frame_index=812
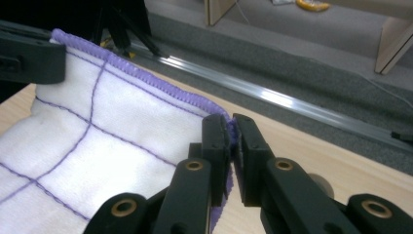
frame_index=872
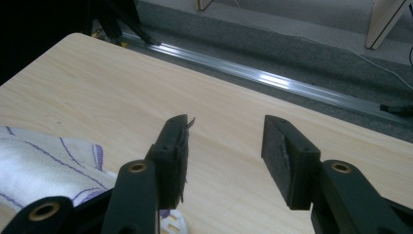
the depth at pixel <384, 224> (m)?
Roughly 0.05 metres from the viewpoint.
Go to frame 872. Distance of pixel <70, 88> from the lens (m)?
Maybe 0.42 metres.
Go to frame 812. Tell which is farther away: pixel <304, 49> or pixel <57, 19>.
Pixel <304, 49>, by depth.
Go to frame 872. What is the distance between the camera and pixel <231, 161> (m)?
The camera is 0.31 metres from pixel <231, 161>.
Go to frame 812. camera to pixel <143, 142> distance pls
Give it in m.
Depth: 0.13 metres.
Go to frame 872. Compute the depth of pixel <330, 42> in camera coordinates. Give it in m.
Approximately 1.31 metres.
